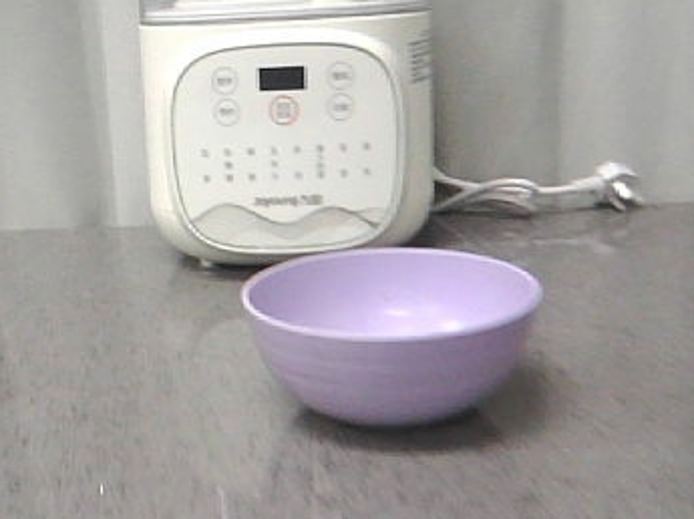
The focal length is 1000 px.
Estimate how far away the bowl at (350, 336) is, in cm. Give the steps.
True size ≈ 11.4 cm
Edge pixels: (254, 336), (524, 336)
Size in the image = 524 − 254 = 270 px
Distance = focal length × true size ÷ size in the image = 1000 × 11.4 ÷ 270 = 42.2 cm
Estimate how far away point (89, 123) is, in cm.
84.0
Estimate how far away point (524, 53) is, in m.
0.801
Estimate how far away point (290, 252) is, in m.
0.660
